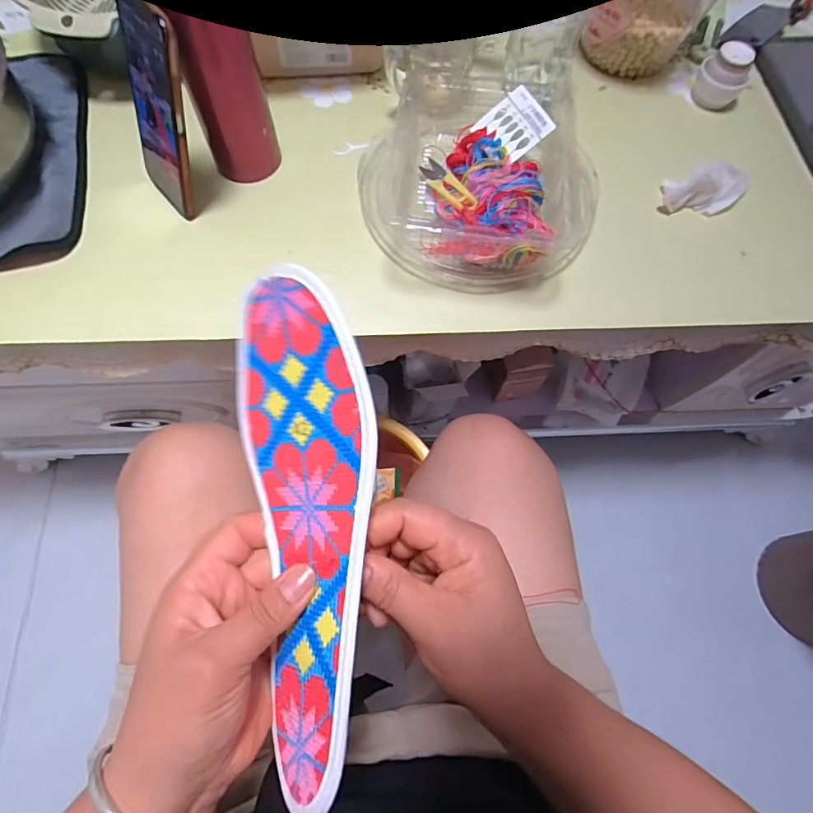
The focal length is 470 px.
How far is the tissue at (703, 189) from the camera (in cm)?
47.1
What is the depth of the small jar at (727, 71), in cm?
52.4
